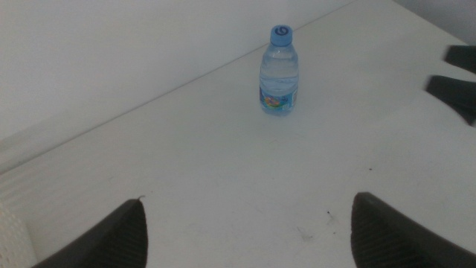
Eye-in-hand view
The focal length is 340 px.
Does the bottle seen at (280, 70) lie left or right of the jaws?
right

how far ahead along the gripper direction is the bottle seen at (280, 70)
roughly 40.7 centimeters

